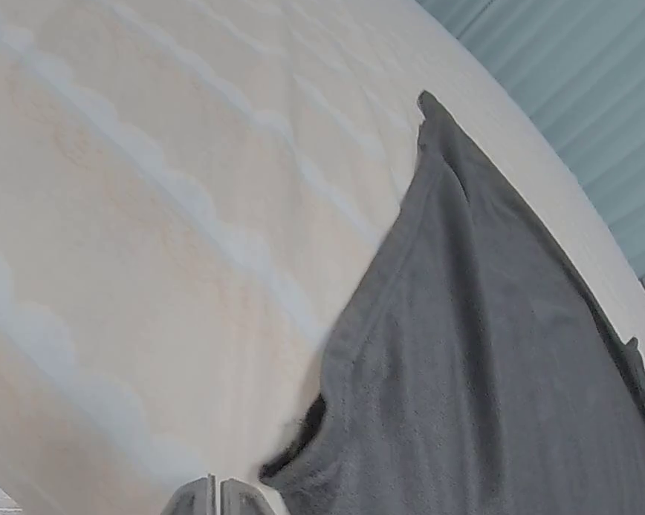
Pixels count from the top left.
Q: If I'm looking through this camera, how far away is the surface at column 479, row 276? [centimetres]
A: Roughly 24.4 cm.
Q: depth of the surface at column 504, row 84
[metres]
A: The surface at column 504, row 84 sits about 1.446 m away.
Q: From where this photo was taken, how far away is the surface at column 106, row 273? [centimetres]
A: 10.8 cm, roughly.
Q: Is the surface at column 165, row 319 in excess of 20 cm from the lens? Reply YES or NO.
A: NO.
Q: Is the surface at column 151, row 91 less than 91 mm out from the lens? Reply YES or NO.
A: NO.
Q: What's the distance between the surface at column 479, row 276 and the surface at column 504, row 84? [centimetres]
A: I get 152.3 cm.
